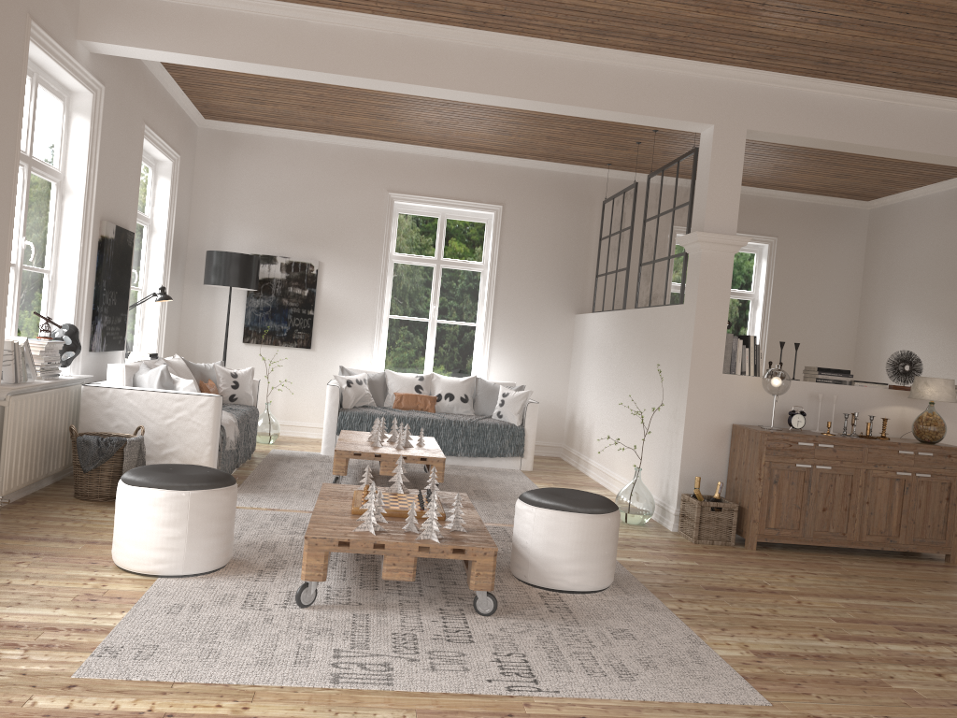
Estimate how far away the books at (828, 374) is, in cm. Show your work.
Edge pixels: (803, 371), (851, 374)
Physical size ~ 33.3 cm
Size in pixels = sqrt((851 - 803)**2 + (374 - 371)**2) = 48 px
Focal length ~ 830 px
Depth = focal length * physical size / size in pixels = 830 * 33.3 / 48 = 575.8 cm
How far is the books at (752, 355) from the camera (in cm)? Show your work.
Edge pixels: (752, 335), (753, 375)
Physical size ~ 27.4 cm
Size in pixels = sqrt((753 - 752)**2 + (375 - 335)**2) = 40 px
Depth = focal length * physical size / size in pixels = 830 * 27.4 / 40 = 568.5 cm
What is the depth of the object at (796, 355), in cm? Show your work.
Edge pixels: (796, 342), (794, 379)
Physical size ~ 26.1 cm
Size in pixels = sqrt((796 - 794)**2 + (379 - 342)**2) = 37 px
Depth = focal length * physical size / size in pixels = 830 * 26.1 / 37 = 585.5 cm
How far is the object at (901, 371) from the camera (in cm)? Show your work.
Edge pixels: (904, 349), (904, 387)
Physical size ~ 26.3 cm
Size in pixels = 387 - 349 = 38 px
Depth = focal length * physical size / size in pixels = 830 * 26.3 / 38 = 574.4 cm
